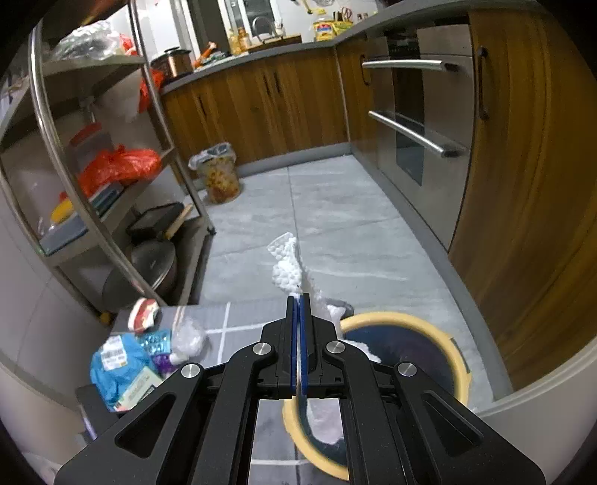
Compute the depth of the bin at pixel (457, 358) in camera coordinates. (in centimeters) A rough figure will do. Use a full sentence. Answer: Looking through the camera, the bin at pixel (457, 358) is about 24 cm away.
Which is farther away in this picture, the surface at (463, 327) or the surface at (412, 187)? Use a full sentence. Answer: Between the surface at (463, 327) and the surface at (412, 187), the greater distance from the camera belongs to the surface at (412, 187).
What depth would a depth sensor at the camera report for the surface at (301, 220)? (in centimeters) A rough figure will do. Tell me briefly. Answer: The surface at (301, 220) is at a depth of 102 cm.
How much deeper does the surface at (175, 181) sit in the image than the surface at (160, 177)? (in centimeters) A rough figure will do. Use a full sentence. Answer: The offset in depth of the surface at (175, 181) relative to the surface at (160, 177) is 19 cm.
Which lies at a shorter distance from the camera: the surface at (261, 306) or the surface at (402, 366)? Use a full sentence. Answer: Comparing how far the surface at (261, 306) and the surface at (402, 366) are from the camera, the nearer is the surface at (402, 366).
